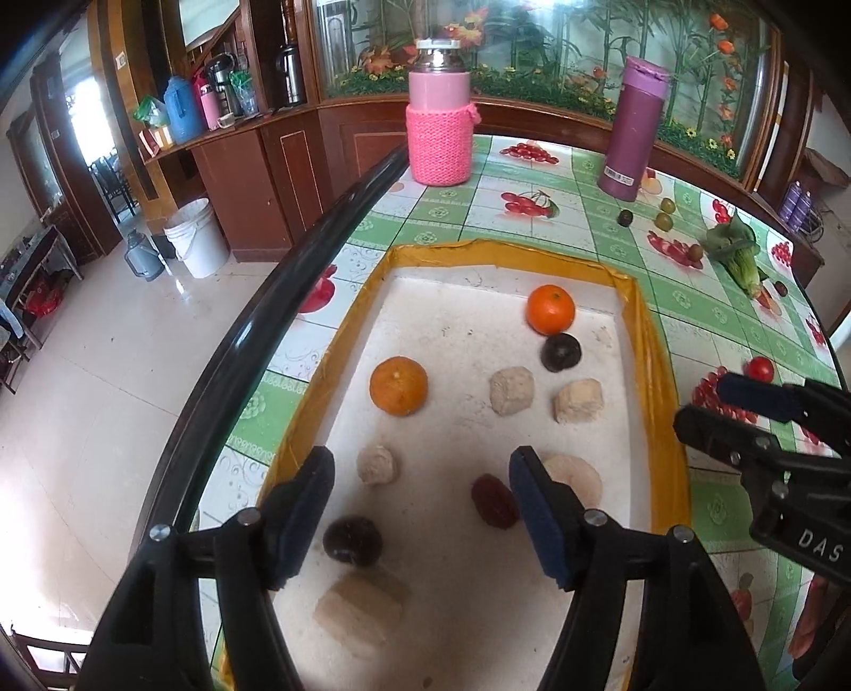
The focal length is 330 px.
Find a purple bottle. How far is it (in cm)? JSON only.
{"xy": [616, 178], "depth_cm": 33.7}
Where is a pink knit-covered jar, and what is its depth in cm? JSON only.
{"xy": [441, 118], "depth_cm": 27.2}
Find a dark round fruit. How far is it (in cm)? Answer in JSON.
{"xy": [352, 538], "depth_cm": 13.0}
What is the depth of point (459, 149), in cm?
30.8
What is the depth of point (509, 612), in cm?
12.2
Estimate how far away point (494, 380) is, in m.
0.182
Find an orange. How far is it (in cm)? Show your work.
Location: (400, 380)
Endpoints: (372, 372), (425, 399)
Size in the image = √((425 - 372)² + (399 - 372)²) = 59 px
Physical size ≈ 3.2 cm
Distance = focal length × physical size / size in the image = 330 × 3.2 / 59 = 17.9 cm
